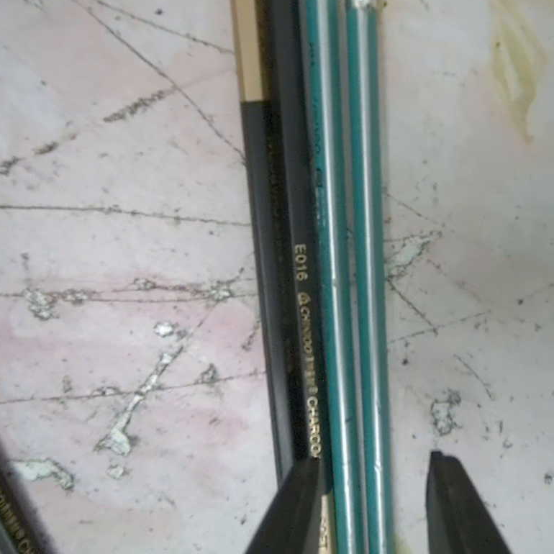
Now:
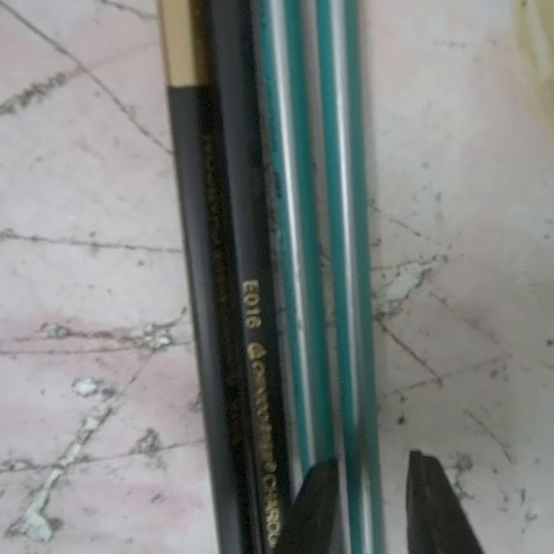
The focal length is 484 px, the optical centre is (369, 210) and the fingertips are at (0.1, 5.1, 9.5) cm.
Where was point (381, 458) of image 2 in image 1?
[390, 392]
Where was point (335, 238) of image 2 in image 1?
[357, 216]
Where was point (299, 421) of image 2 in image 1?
[331, 357]
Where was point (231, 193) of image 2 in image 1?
[284, 180]
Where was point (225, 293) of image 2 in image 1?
[277, 255]
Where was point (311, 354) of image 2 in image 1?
[339, 306]
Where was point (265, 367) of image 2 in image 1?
[310, 311]
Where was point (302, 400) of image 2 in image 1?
[333, 341]
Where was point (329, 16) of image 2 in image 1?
[357, 54]
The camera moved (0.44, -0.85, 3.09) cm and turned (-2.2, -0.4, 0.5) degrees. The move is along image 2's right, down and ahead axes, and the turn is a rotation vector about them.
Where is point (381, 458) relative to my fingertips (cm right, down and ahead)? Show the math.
Same point in image 1: (390, 392)
Lens distortion: small
With the camera's turn undone = (390, 392) rotated by (2.2, 0.4, -0.5) degrees = (395, 371)
Disparity in y = 371 − 458 = -87 px
Pixels from centre = 371 − 210 = 161 px
Depth = (focal length × move down − pixels from centre × move ahead) ÷ disparity = (484 × (-0.85) − 161 × 3.09) ÷ (-87) = (-411.4 − 497.49) ÷ (-87) = -908.89 ÷ (-87) = 10.4 cm
Right of the camera ≈ 0.3 cm
Down from the camera ≈ 5.0 cm
From the fingertips = (right, down, depth) − fingertips = (0.3, 5.0, 10.4) − (0.1, 5.1, 9.5) = (0.2, -0.1, 0.9) cm
Between the fingers? maybe
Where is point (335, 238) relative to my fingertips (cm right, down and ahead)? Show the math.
Same point in image 1: (357, 216)
Lens distortion: small
With the camera's turn undone = (357, 216) rotated by (2.2, 0.4, -0.5) degrees = (360, 198)
Disparity in y = 198 − 238 = -40 px
Pixels from centre = 198 − 210 = -12 px
Depth = (focal length × move down − pixels from centre × move ahead) ÷ disparity = (484 × (-0.85) − (-12) × 3.09) ÷ (-40) = (-411.4 − (-37.08)) ÷ (-40) = -374.32 ÷ (-40) = 9.4 cm
Right of the camera = (x − centre x) × depth ÷ focal length = (335 − 369) × 9.4 ÷ 484 = -0.7 cm
Down from the camera = (y − centre y) × depth ÷ focal length = (238 − 210) × 9.4 ÷ 484 = 0.5 cm
From the fingertips = (right, down, depth) − fingertips = (-0.7, 0.5, 9.4) − (0.1, 5.1, 9.5) = (-0.8, -4.6, -0.1) cm
Between the fingers? no
